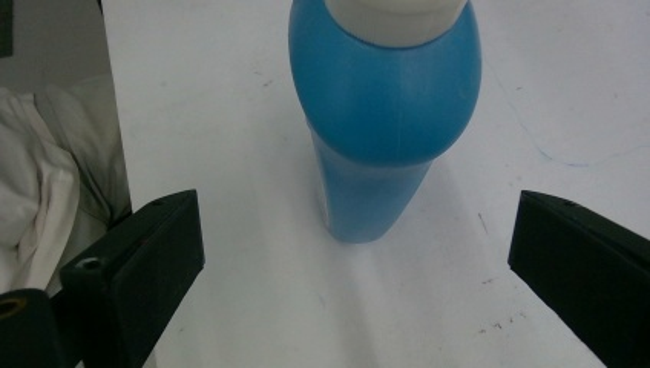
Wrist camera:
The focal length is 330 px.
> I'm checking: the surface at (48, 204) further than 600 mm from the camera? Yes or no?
No
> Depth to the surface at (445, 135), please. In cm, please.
~8.4 cm
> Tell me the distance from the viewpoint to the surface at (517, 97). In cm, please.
~26.3 cm
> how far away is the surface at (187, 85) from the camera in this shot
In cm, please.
~27.4 cm
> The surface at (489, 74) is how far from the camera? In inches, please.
~10.6 in
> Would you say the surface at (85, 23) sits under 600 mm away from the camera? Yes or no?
No
